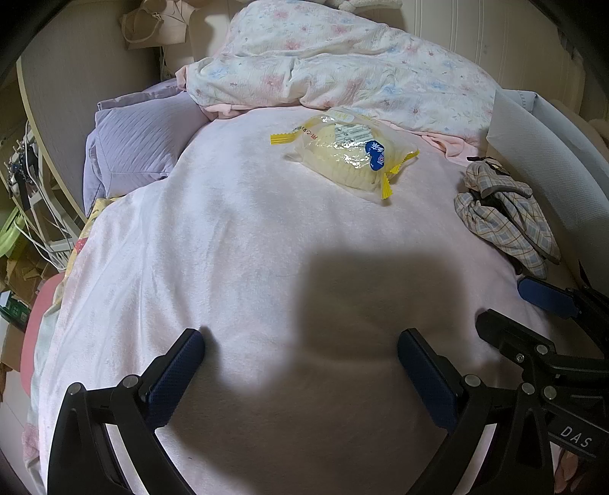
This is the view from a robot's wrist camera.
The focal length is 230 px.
the pink blanket seen at <236, 236> z-depth (cm) = 14.7
farther-by the bunched floral quilt seen at <335, 65> vs the surface at <331, 379> (cm) = 12.5
more distant of the surface at <208, 371> / the surface at <181, 178> = surface at <181, 178>
real distance the surface at <228, 338> to the bunched floral quilt seen at <335, 65> (cm) = 32.9
nearest pick (the surface at <305, 255>, the surface at <228, 338>) = surface at <228, 338>
camera range to the surface at <428, 132> (cm) = 21.8
the surface at <423, 240> depth (cm) = 14.6
